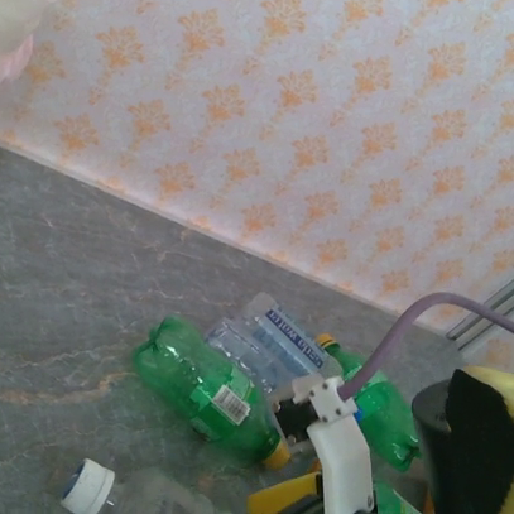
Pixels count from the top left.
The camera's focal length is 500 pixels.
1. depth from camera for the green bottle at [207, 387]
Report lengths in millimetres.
404
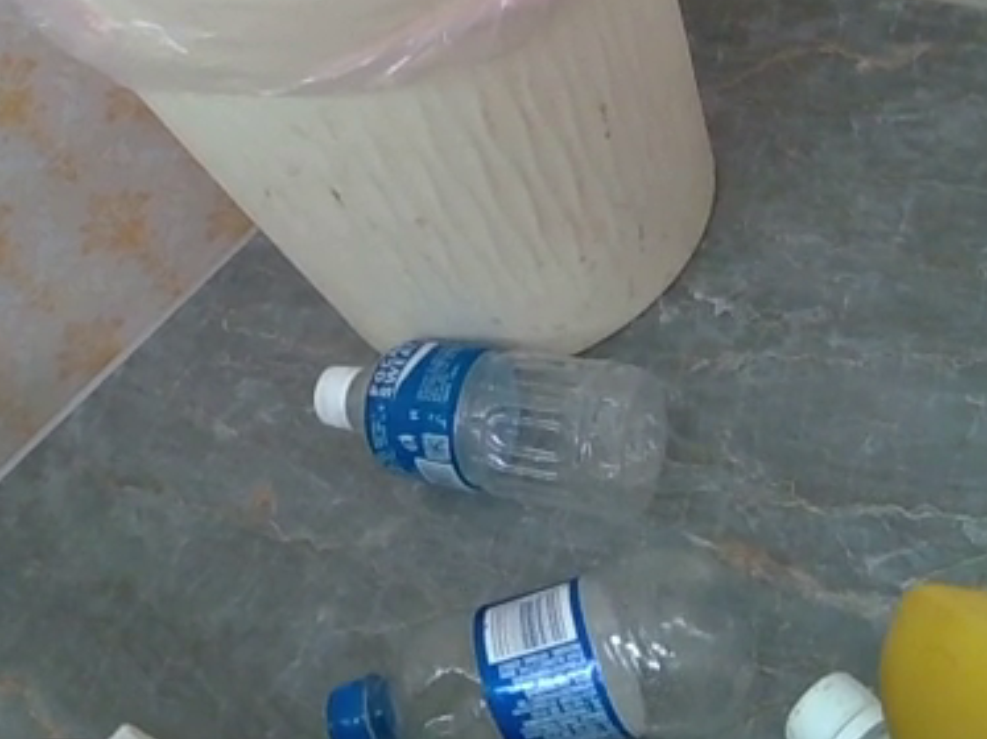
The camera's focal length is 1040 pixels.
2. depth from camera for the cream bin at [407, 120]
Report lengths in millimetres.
377
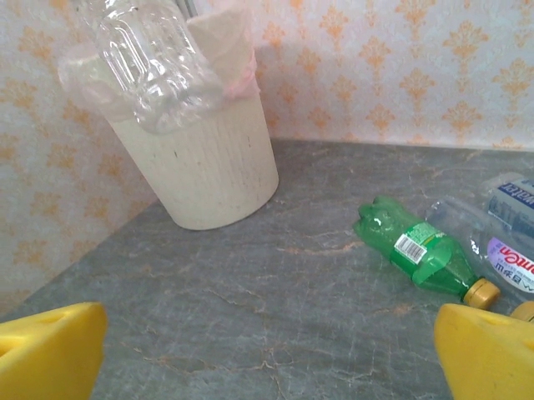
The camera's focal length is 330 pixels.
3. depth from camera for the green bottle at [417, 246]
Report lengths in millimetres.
329
